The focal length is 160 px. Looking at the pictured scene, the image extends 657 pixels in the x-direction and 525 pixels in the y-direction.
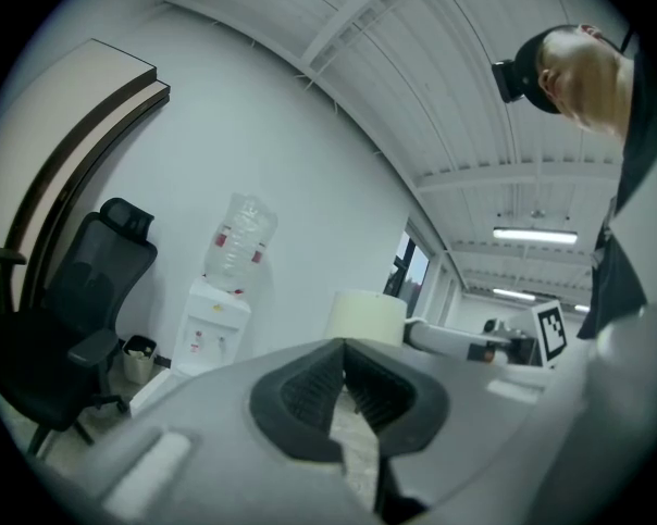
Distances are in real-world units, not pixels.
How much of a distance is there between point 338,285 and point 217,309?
1104mm

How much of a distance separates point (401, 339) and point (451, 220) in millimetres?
3080

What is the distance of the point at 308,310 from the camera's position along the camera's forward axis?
4.580 feet

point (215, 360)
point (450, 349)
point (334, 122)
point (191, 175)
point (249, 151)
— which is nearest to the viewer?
point (450, 349)

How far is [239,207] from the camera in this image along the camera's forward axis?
681mm

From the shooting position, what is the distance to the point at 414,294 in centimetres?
305.6

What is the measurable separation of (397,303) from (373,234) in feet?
5.568

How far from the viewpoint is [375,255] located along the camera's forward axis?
1818 millimetres

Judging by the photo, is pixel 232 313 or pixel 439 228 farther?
pixel 439 228

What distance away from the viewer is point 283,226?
1.197m

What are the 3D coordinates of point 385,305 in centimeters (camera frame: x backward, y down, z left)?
(-15.2, 4.3, -5.6)

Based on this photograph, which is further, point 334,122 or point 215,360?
point 334,122

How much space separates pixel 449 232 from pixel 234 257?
344.9 centimetres

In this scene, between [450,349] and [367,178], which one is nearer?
[450,349]

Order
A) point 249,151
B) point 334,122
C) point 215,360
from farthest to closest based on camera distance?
1. point 334,122
2. point 249,151
3. point 215,360

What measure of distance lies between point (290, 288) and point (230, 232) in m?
0.719

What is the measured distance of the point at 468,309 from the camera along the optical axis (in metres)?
4.349

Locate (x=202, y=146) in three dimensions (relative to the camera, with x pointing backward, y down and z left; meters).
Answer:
(-0.791, -0.763, 0.844)

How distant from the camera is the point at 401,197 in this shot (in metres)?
2.026

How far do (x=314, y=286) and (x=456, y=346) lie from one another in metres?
1.318

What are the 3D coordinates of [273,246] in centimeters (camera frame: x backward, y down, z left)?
(-117.3, -12.0, 40.6)

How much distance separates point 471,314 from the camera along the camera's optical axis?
421.2 centimetres

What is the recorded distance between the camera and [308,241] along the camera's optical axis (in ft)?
4.352
